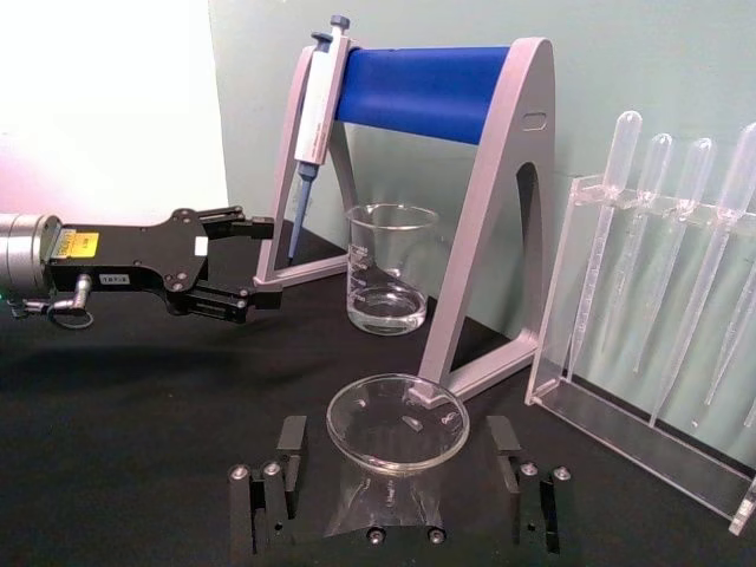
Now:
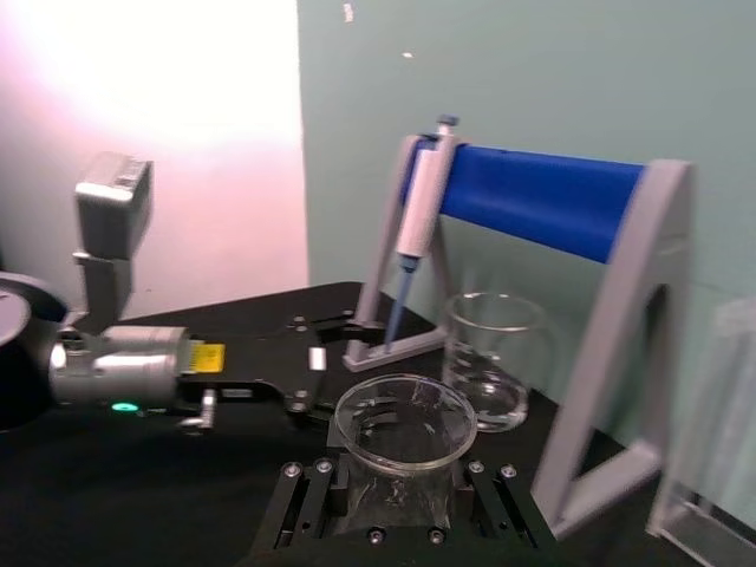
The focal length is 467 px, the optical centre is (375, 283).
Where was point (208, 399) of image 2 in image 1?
[81, 284]
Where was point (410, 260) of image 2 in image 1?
[308, 167]
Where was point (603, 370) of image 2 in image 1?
[475, 244]
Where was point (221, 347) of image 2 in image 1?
[95, 235]
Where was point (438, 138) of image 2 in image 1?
[331, 39]
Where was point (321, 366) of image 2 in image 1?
[205, 252]
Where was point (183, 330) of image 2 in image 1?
[51, 216]
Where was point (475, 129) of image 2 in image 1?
[377, 44]
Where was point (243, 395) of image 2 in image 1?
[121, 281]
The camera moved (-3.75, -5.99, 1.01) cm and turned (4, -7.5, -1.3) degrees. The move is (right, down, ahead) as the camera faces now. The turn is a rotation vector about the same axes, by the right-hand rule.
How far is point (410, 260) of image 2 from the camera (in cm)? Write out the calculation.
In image 1: (308, 167)
Lens distortion: small
Without the rotation = (308, 167) rotated by (-4, 7.5, 1.3) degrees = (372, 201)
Shift in y = 201 - 260 = -59 px
Pixels from centre = 201 - 283 = -82 px
Depth = (focal length · move down - pixels from centre · move ahead) / shift = (467 · (-5.99) - (-82) · 1.01) / (-59) = (-2797.33 - (-82.82)) / (-59) = -2714.51 / (-59) = 46.0 cm
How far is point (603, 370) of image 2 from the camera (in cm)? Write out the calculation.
In image 1: (475, 244)
Lens distortion: small
Without the rotation = (475, 244) rotated by (-4, 7.5, 1.3) degrees = (541, 279)
Shift in y = 279 - 370 = -91 px
Pixels from centre = 279 - 283 = -4 px
Depth = (focal length · move down - pixels from centre · move ahead) / shift = (467 · (-5.99) - (-4) · 1.01) / (-91) = (-2797.33 - (-4.04)) / (-91) = -2793.29 / (-91) = 30.7 cm
